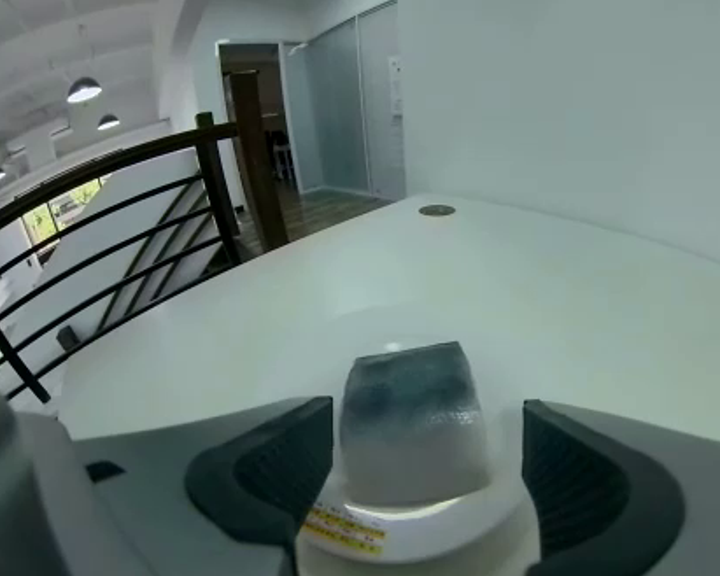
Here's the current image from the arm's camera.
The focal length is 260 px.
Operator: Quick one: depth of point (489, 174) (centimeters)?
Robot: 43.9 centimeters
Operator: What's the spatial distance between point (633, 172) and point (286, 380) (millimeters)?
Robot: 515 millimeters
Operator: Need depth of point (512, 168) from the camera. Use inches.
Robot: 15.7 inches
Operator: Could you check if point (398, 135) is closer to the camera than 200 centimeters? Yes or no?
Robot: no
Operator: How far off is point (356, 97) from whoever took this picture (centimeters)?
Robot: 327.3 centimeters
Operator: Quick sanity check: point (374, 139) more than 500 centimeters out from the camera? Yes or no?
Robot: no
